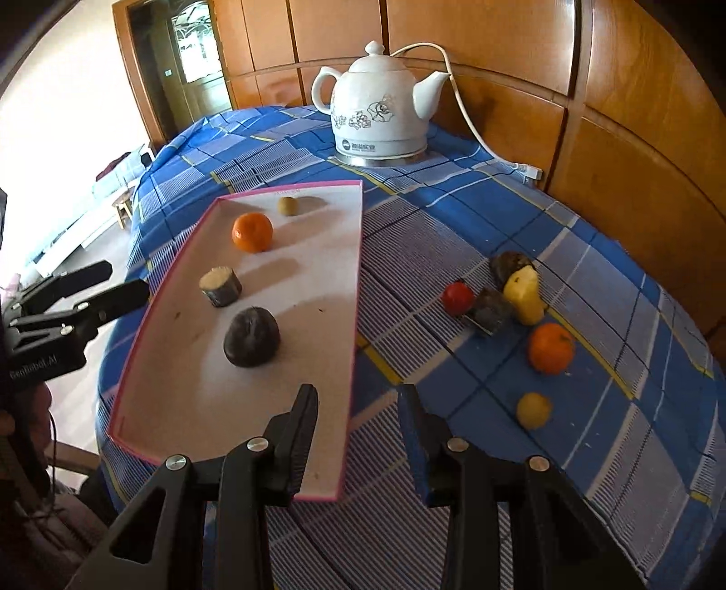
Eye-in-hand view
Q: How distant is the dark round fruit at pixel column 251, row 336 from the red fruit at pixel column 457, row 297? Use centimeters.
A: 15.2 centimeters
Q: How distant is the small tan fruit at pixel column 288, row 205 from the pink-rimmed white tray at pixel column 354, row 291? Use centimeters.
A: 14.6 centimeters
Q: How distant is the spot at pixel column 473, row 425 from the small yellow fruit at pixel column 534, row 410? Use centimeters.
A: 4.4 centimeters
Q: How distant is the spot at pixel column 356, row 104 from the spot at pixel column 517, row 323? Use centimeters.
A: 33.2 centimeters
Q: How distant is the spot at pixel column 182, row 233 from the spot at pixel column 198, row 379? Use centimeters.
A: 20.5 centimeters
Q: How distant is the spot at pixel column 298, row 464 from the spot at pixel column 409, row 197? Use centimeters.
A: 30.8 centimeters
